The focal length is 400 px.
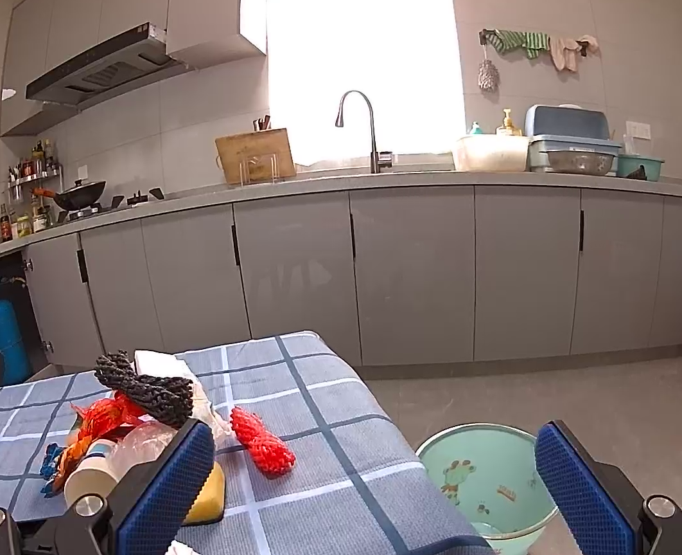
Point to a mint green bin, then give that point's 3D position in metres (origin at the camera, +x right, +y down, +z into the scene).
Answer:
[485,485], at (0.241, 0.349, 0.570)

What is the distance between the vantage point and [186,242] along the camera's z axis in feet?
4.78

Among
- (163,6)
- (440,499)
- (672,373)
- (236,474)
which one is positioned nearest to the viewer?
(440,499)

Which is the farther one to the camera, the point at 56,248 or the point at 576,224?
the point at 56,248

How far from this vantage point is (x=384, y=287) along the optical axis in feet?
4.58

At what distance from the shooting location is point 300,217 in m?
1.38

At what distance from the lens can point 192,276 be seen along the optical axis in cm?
148.8

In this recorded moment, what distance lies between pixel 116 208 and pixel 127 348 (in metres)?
0.66

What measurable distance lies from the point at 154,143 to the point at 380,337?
1.62 metres

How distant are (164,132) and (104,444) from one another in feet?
6.53

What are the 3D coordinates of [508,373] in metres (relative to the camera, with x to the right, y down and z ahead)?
(0.660, 0.371, 1.432)

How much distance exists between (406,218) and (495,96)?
0.92 m

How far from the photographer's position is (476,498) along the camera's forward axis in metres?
0.58

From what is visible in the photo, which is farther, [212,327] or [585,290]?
[212,327]

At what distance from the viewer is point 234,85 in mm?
1827

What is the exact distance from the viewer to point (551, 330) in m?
1.35

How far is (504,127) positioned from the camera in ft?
5.06

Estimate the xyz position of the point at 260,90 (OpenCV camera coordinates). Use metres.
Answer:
(-0.417, -0.944, 1.818)
